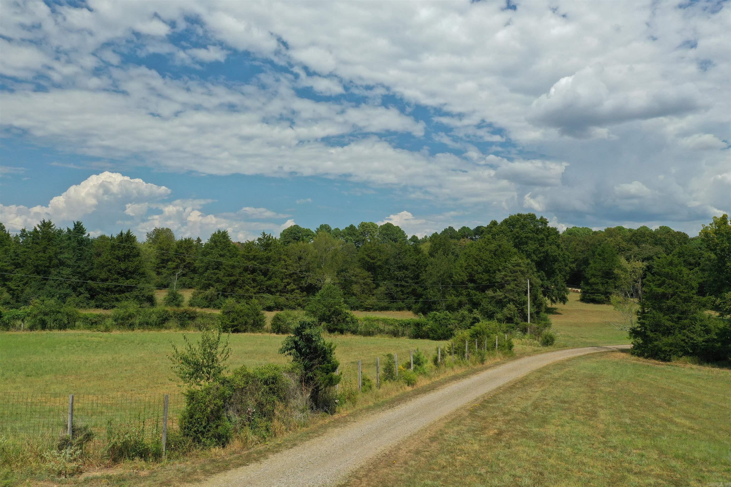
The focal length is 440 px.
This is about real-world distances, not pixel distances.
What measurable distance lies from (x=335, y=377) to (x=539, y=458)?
6.72 meters

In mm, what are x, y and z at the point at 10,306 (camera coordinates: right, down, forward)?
(-55876, 9933, 69125)

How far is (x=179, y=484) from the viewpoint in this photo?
867 centimetres

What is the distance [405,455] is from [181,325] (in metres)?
58.6

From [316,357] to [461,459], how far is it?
5983mm

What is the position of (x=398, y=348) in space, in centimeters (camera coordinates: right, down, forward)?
(343, 1074, 4506)

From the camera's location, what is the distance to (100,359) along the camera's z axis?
110ft

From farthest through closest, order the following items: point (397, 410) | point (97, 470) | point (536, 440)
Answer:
point (397, 410) → point (536, 440) → point (97, 470)

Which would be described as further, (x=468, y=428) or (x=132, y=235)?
(x=132, y=235)

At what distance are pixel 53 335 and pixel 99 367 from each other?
27144 mm

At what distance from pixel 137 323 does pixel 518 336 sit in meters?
49.2

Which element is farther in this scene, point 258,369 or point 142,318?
point 142,318

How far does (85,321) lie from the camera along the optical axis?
58.5m

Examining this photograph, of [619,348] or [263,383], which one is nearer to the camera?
[263,383]

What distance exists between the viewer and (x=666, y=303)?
121 feet

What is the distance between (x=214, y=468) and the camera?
963cm

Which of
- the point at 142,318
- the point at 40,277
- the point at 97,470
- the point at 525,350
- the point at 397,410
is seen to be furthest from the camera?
the point at 40,277

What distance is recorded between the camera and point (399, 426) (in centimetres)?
1329

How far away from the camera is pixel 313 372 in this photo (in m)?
14.5

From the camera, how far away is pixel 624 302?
57906mm

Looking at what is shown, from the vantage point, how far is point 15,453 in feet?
30.0

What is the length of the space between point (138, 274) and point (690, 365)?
77.4m

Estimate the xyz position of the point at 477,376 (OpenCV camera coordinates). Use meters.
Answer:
(6.13, 7.25, 23.98)
